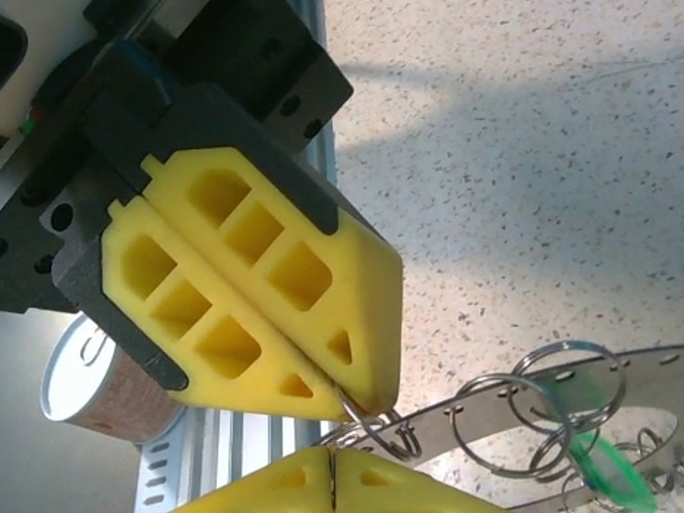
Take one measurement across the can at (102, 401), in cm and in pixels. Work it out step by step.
Real size ≈ 8.6 cm
Opposite edges: (53, 354), (145, 441)
Size in pixels = √((145 − 53)² + (441 − 354)²) = 127 px
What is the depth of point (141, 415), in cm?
35.5
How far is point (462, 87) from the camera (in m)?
0.367
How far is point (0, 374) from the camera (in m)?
0.556
